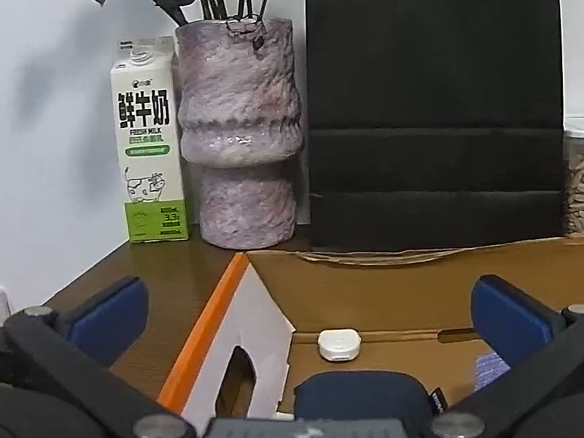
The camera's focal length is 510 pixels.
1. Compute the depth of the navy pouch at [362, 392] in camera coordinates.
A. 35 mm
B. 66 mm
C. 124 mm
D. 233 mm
D.
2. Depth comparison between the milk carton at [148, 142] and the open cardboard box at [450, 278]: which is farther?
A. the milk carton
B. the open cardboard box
A.
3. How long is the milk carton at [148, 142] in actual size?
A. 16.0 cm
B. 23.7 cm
B.
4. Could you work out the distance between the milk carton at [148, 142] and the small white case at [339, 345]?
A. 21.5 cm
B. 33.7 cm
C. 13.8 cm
B.
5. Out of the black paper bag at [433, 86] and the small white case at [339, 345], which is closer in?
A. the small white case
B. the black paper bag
A.
